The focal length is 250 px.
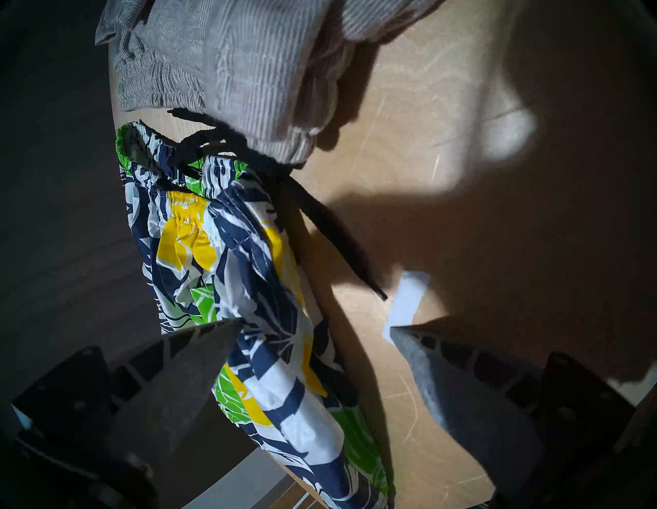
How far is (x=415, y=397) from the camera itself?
12.3 centimetres

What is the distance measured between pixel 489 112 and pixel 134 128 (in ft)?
1.046

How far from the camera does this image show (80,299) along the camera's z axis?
31.78 inches

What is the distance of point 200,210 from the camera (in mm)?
174

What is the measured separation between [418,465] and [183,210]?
0.821 feet

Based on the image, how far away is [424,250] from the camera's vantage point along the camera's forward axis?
0.299ft

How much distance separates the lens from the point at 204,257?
179 mm

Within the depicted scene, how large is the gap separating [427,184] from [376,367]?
3.97 inches

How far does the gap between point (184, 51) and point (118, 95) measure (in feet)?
0.622

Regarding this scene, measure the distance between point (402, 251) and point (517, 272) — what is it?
0.130 ft

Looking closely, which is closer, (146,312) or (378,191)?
(378,191)

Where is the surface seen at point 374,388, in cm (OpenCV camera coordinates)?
(2.9, 8.0, 14.2)

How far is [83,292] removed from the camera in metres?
0.808

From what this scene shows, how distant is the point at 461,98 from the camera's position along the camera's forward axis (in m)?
0.065

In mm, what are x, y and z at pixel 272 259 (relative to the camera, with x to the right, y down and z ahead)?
(-24, 3, 116)

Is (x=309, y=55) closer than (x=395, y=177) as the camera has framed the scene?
Yes

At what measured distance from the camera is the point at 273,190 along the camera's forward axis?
5.23 inches

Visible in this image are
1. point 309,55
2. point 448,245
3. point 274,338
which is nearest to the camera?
point 309,55

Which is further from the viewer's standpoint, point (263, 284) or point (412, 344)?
point (263, 284)

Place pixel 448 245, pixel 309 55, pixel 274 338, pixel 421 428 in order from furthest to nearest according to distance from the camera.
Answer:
pixel 421 428 → pixel 274 338 → pixel 448 245 → pixel 309 55

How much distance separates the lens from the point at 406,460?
0.150 metres

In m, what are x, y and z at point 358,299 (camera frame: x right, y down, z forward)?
(0.017, 0.023, 0.124)

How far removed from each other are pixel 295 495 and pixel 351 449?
1.560 m
